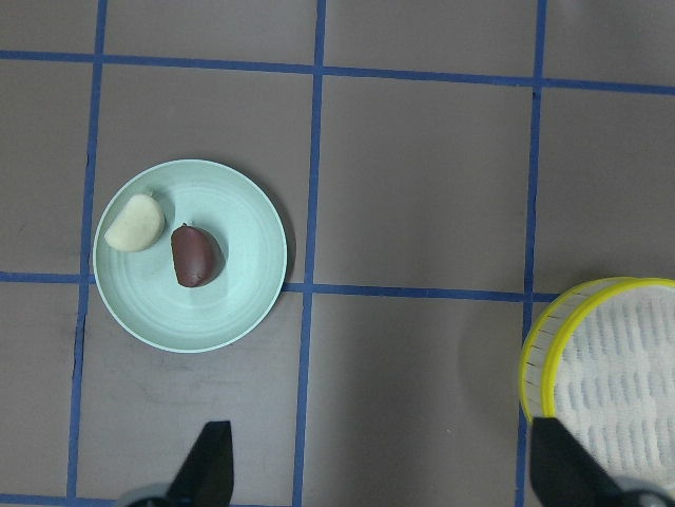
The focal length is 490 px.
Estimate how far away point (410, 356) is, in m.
0.535
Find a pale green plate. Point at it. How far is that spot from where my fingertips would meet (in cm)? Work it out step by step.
Where the fingertips would meet: pixel (378, 430), depth ~ 16.0 cm
Pale green plate: pixel (203, 194), depth ~ 53.3 cm
Forward = object depth - fingertip depth = 53.3 - 16.0 = 37.3 cm
Right of the fingertips ~ -16.4 cm
Down from the fingertips ~ -12.2 cm
Straight-line distance = sqrt(forward**2 + right**2 + down**2) = sqrt(37.3**2 + (-16.4)**2 + (-12.2)**2) = 42.5 cm
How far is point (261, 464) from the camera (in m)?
0.528
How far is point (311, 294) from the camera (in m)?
0.536
